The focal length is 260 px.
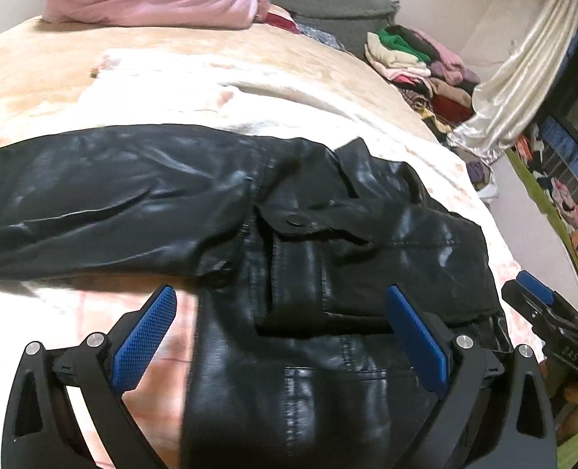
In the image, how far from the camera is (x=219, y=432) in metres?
0.110

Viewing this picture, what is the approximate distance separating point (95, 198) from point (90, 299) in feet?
0.248

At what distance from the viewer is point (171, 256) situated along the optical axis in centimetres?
15.3

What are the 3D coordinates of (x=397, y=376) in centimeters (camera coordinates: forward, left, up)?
(18.1, -9.3, -12.3)

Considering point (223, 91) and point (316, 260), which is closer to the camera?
point (316, 260)

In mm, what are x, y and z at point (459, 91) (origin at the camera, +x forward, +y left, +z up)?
(1335, -1256, 1001)

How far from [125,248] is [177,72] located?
1.016 feet

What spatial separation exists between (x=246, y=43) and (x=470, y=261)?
83.4cm

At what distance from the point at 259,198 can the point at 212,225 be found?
5.9cm

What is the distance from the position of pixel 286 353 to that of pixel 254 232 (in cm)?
9.8

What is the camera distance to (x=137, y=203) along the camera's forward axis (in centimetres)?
16.8

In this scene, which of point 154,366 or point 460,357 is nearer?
point 460,357

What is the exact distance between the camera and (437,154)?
69.1 cm

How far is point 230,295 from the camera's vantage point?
17.6cm

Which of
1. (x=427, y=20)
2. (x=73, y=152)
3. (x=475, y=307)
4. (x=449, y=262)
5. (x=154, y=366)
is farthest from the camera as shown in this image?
(x=427, y=20)

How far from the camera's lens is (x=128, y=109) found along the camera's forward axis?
0.247 meters

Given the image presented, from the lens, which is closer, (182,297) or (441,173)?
(182,297)

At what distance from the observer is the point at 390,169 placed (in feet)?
1.370

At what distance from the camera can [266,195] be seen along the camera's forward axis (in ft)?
0.765

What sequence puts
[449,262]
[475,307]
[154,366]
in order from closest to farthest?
[154,366] < [475,307] < [449,262]

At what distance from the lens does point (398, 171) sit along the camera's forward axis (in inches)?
16.32

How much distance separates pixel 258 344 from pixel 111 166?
184 mm

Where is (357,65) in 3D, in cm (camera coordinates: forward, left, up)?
(118.5, -39.9, 94.4)
